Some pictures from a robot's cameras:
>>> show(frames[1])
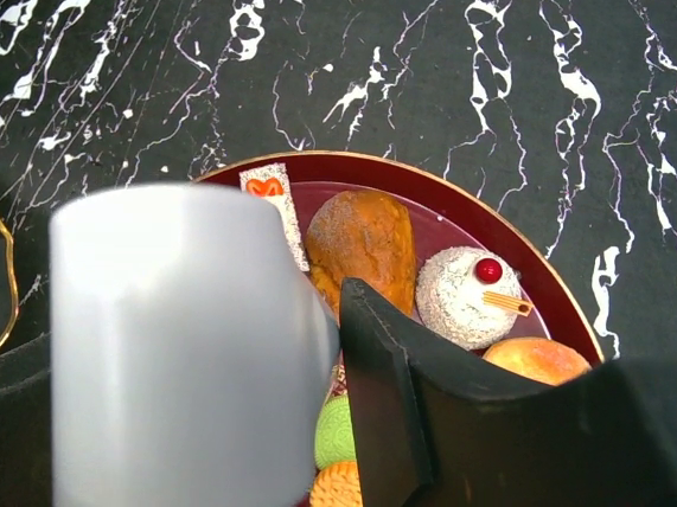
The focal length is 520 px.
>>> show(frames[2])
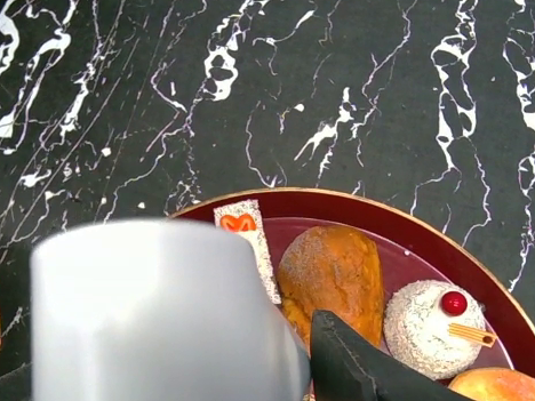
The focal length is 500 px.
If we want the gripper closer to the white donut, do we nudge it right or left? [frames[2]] Right
